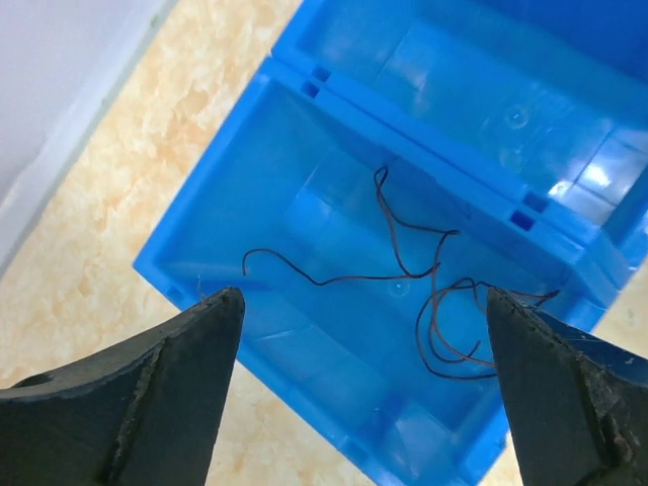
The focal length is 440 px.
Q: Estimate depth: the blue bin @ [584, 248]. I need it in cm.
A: About 19.0 cm.
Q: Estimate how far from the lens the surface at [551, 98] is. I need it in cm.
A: About 30.2 cm.
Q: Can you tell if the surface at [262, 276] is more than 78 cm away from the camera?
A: No.
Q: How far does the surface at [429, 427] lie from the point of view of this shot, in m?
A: About 0.286 m.
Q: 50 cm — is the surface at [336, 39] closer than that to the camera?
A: Yes.
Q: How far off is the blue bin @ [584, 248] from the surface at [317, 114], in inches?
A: About 6.6 in.
